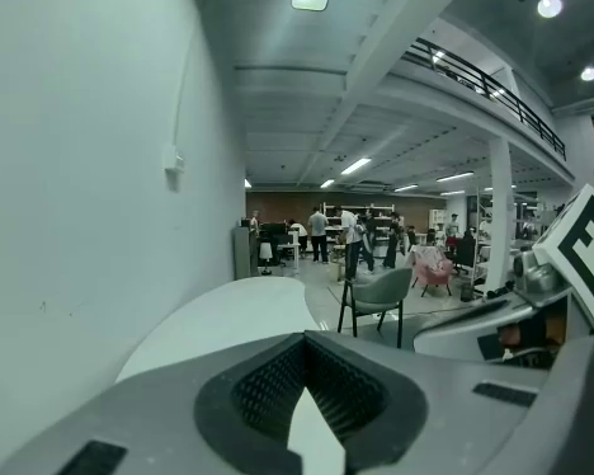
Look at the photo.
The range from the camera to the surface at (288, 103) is 2.19 m.
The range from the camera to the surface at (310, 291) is 3.45 m.
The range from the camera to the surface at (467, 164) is 3.80 m.
